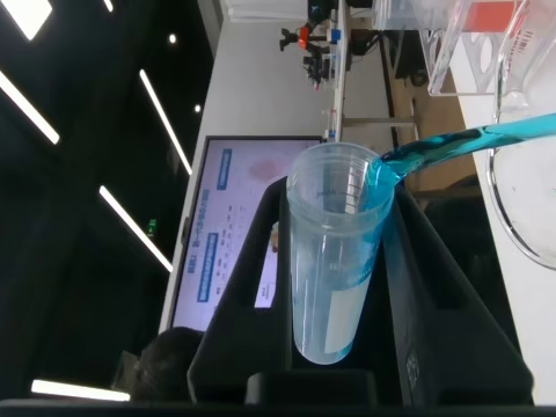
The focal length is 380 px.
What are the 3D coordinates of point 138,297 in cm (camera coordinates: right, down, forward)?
(-171.6, 109.6, 473.5)

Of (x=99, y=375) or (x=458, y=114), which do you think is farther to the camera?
(x=99, y=375)

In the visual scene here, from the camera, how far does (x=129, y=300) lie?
4616 millimetres

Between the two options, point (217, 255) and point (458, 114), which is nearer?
point (458, 114)

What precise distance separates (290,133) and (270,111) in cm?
36.0

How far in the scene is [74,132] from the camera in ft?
13.848

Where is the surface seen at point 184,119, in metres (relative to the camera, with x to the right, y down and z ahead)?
(-1.384, -1.326, 5.690)

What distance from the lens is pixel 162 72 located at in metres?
5.371

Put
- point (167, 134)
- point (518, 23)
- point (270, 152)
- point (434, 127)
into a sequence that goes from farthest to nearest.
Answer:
1. point (167, 134)
2. point (270, 152)
3. point (434, 127)
4. point (518, 23)

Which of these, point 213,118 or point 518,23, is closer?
point 518,23

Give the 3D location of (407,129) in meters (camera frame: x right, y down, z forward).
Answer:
(1.212, -0.742, 3.428)

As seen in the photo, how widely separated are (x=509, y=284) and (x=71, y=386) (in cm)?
462.4

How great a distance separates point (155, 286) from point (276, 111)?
9.113 ft

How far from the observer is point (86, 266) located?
4.186 metres

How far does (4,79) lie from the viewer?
356.9 cm

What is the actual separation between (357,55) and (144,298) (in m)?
3.779

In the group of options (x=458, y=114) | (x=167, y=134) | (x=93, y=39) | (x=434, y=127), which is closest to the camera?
(x=458, y=114)

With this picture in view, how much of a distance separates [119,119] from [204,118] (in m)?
1.390

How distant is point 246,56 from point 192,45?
78.81 inches

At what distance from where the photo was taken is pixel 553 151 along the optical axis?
247mm

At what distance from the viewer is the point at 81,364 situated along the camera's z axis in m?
4.041

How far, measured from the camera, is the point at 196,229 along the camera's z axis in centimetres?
317.9

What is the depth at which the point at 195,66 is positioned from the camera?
5.935 metres
